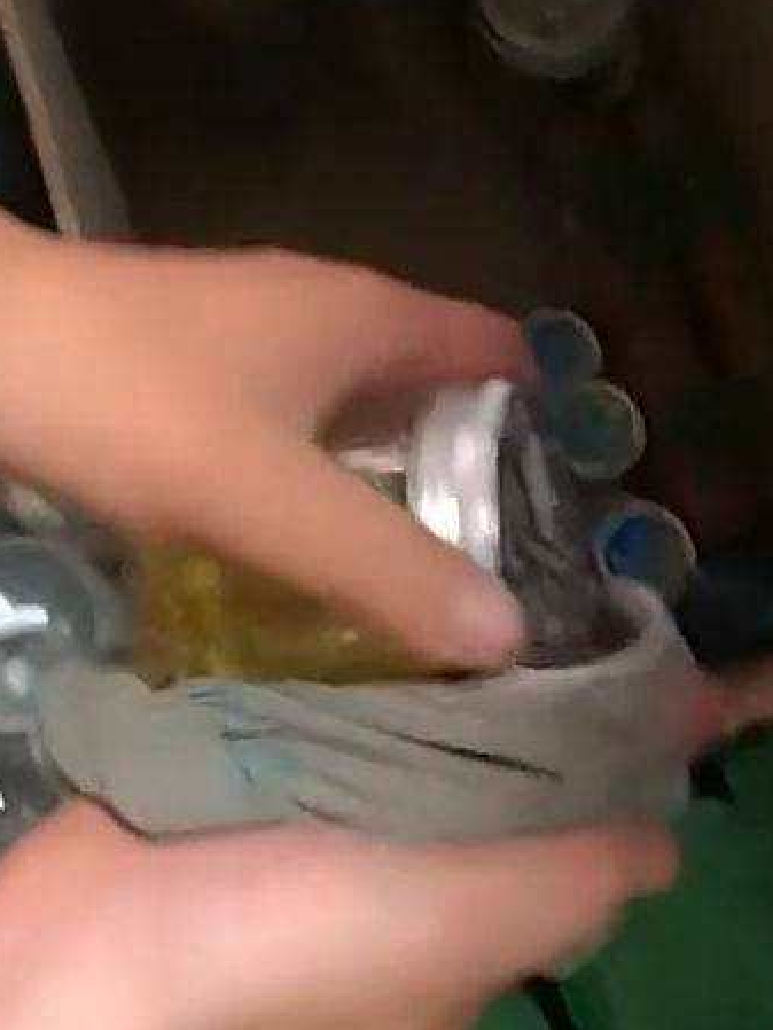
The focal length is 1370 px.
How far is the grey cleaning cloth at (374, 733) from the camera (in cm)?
24.3
